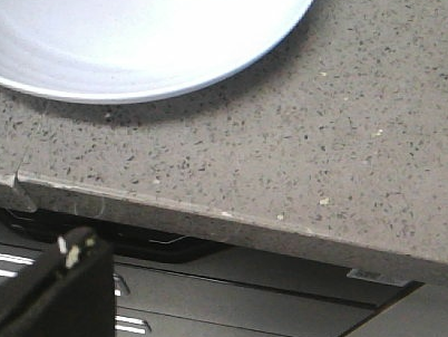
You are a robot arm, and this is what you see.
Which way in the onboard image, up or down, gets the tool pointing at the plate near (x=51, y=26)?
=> up
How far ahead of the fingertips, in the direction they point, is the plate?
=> 188 millimetres
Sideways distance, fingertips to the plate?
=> left by 122 millimetres
